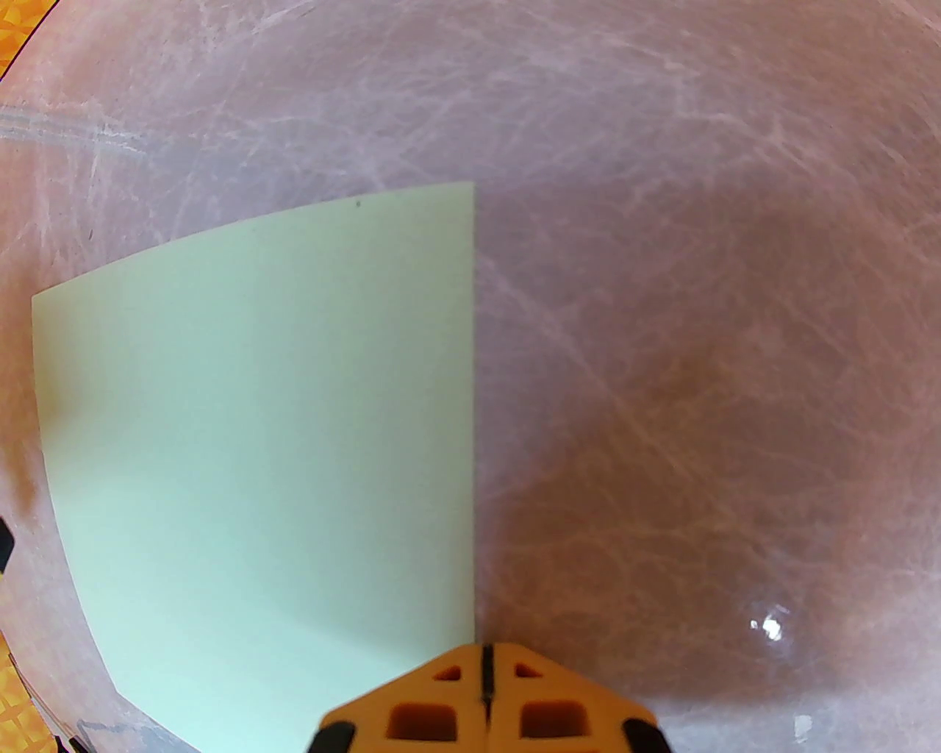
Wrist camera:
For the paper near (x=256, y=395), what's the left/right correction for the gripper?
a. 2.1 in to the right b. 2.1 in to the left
b
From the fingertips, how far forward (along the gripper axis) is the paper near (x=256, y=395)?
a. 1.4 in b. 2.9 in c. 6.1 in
a
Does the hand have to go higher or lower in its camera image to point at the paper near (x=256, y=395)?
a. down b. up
b
